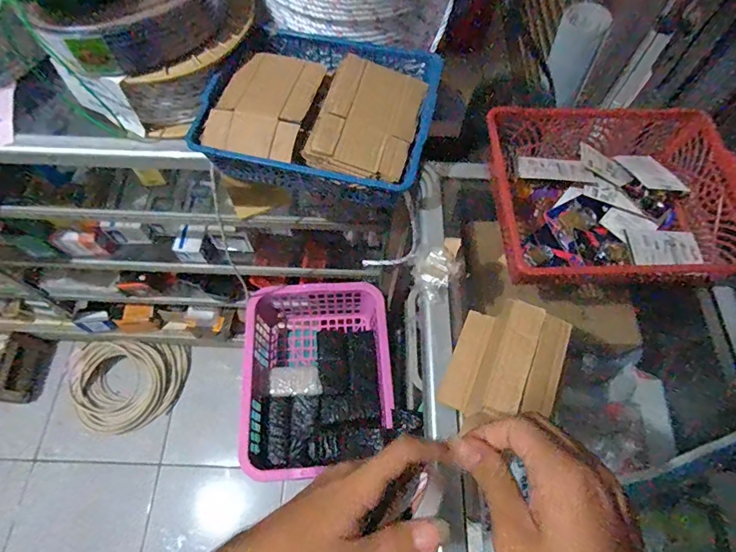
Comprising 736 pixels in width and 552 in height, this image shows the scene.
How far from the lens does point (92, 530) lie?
4.198 ft

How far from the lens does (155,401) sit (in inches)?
55.02

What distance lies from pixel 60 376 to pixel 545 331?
154.2 centimetres

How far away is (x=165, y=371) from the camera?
1.434 m

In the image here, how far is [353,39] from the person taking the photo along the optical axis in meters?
0.601

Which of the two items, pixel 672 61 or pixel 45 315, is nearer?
pixel 672 61

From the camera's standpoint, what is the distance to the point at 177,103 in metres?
0.600

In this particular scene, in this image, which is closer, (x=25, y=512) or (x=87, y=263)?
(x=87, y=263)

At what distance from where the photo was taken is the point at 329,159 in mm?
540

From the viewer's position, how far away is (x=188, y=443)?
1.376 metres

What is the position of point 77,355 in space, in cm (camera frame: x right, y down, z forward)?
(-96.2, 26.2, 141.9)

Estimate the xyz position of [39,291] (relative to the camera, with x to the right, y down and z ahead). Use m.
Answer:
(-0.913, 0.044, 1.190)

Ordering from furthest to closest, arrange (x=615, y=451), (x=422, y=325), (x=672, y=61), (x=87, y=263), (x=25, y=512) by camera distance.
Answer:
(x=25, y=512)
(x=87, y=263)
(x=672, y=61)
(x=615, y=451)
(x=422, y=325)

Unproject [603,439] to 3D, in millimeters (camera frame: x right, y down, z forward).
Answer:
(341, 237, 621)

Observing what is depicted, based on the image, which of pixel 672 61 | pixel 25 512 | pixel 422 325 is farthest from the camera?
pixel 25 512

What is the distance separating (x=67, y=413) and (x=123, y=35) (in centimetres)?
126.7

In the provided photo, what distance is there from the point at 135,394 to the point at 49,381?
274mm

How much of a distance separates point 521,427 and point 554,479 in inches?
1.30

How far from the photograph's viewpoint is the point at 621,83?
93.7cm

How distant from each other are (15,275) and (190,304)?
1.420 feet

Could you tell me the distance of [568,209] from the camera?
55.4 cm

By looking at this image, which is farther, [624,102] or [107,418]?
[107,418]

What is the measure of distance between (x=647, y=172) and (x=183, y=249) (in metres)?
0.897
